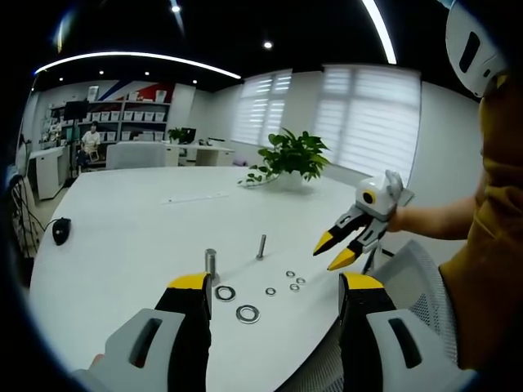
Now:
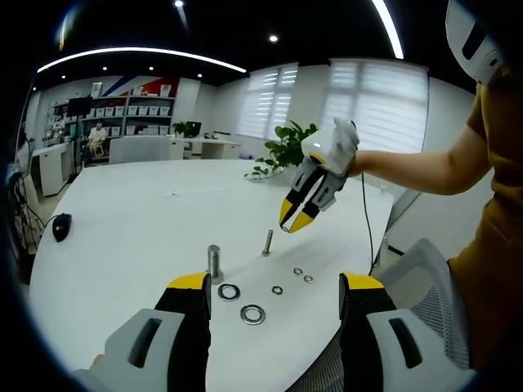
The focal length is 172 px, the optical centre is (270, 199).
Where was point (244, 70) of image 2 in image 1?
[239, 77]
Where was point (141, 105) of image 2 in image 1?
[137, 111]
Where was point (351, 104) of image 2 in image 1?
[344, 110]
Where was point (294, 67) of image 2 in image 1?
[288, 73]
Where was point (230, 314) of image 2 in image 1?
[227, 314]
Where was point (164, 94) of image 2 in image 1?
[160, 99]
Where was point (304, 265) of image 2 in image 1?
[296, 268]
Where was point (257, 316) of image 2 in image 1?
[251, 315]
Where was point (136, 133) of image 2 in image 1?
[131, 139]
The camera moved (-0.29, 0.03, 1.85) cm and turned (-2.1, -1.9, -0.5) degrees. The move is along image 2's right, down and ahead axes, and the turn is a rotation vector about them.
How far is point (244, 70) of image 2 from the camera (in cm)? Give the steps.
In image 1: (239, 77)
Lens distortion: too large to triangulate
Depth ≈ 367.7 cm
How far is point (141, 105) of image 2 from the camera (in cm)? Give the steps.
In image 1: (137, 111)
Lens distortion: too large to triangulate
Depth ≈ 343.4 cm
